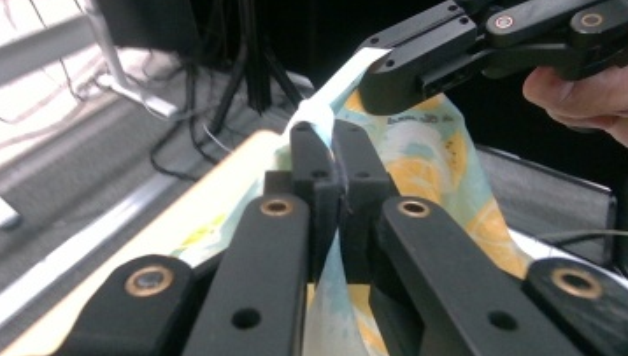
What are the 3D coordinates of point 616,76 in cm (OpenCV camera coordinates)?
(10.9, -3.7, 14.2)

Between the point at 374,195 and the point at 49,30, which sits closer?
the point at 374,195

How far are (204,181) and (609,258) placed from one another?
95.8 centimetres

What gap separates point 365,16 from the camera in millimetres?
1434

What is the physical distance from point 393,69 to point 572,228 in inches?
59.87

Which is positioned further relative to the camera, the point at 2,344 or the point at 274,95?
the point at 274,95

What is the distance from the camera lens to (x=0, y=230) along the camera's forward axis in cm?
124.3

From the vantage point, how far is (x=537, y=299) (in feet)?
0.203

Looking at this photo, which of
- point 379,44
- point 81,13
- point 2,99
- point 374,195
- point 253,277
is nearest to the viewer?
point 253,277

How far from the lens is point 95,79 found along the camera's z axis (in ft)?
6.129

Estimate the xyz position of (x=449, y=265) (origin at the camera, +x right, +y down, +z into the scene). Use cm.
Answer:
(2.3, 1.5, 6.4)

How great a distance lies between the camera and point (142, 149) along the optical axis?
5.155 feet

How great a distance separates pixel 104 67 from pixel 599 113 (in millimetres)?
2222

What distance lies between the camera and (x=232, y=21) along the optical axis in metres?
1.726

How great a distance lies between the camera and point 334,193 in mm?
85

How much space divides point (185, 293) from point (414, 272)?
0.126 feet

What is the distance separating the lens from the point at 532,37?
0.418 feet
